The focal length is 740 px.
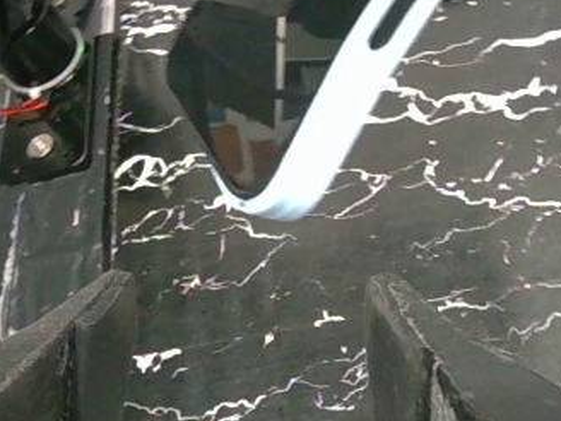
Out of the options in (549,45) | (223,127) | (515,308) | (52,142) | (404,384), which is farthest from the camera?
(52,142)

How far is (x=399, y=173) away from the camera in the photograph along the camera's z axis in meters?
0.439

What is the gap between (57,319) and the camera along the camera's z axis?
0.114 meters

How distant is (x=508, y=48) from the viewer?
46.1 centimetres

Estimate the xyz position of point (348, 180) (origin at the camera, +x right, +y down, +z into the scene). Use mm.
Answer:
(41, -18, 448)

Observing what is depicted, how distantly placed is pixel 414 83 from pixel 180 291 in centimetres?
19.5

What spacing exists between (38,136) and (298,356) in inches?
10.43

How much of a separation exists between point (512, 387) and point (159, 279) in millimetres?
377

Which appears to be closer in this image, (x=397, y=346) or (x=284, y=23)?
(x=397, y=346)

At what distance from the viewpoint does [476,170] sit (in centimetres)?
42.6

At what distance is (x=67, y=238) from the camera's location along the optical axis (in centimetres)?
48.8

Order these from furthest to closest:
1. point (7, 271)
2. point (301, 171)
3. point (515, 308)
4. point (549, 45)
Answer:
point (7, 271) > point (549, 45) > point (515, 308) > point (301, 171)

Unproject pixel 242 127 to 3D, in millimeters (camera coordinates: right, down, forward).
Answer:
(-8, -18, 161)

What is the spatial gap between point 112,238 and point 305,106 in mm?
354

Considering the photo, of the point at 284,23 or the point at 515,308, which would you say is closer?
the point at 284,23

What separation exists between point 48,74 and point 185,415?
0.272 meters

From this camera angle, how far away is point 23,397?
8.4 centimetres

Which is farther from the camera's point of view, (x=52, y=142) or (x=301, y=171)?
(x=52, y=142)

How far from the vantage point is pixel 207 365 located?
16.25 inches

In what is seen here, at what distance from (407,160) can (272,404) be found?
0.533 ft

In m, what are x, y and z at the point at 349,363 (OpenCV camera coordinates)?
(0.036, 0.080, 0.391)

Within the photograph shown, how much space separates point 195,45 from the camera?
184 mm

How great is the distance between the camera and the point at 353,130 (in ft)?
0.473
